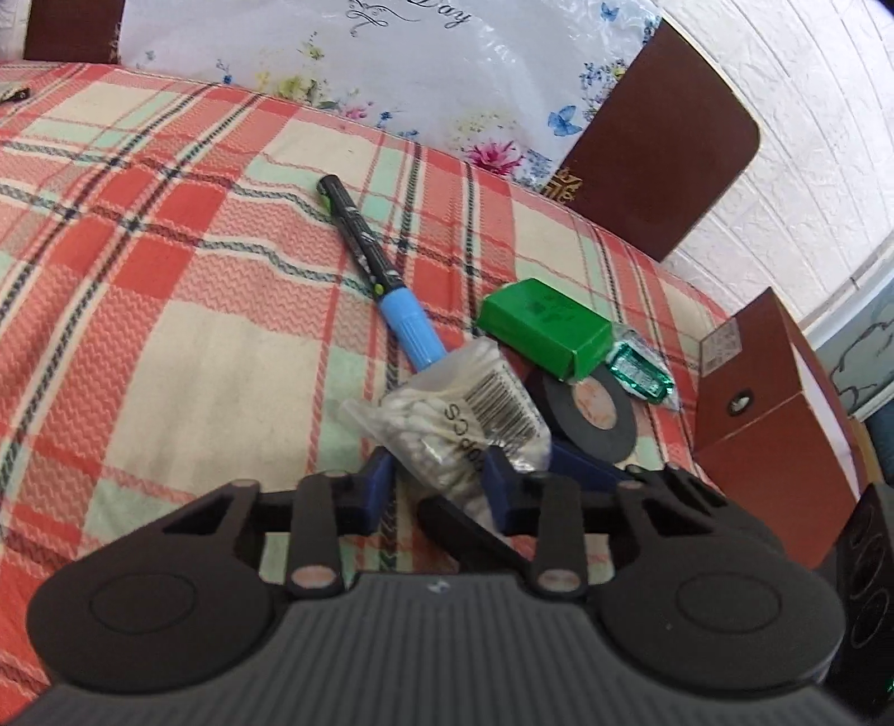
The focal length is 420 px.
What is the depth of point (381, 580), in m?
0.059
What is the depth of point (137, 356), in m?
0.133
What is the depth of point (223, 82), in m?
0.288
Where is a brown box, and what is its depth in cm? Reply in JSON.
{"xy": [774, 434], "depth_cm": 21.9}
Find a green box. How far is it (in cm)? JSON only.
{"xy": [538, 321], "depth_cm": 21.5}
